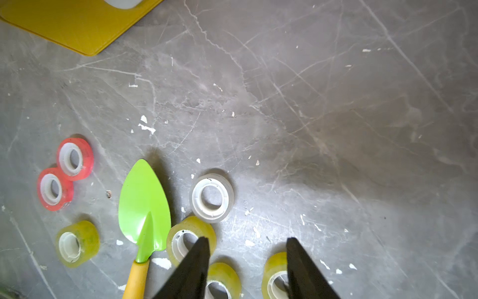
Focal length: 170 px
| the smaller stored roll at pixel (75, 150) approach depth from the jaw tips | 0.134 meters |
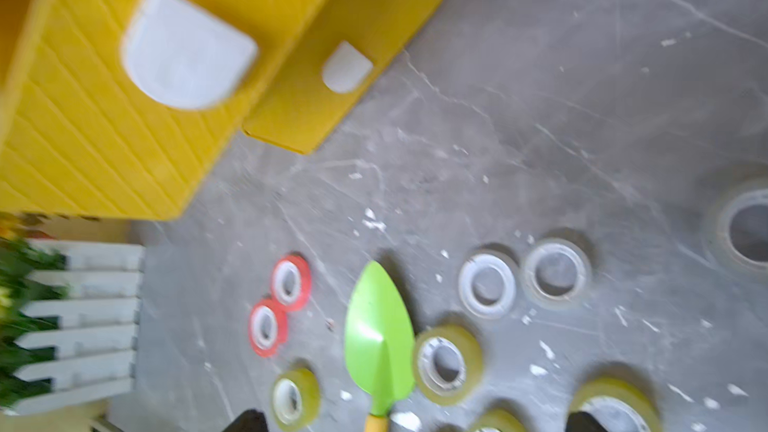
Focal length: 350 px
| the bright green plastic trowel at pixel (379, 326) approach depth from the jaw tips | 0.162 meters |
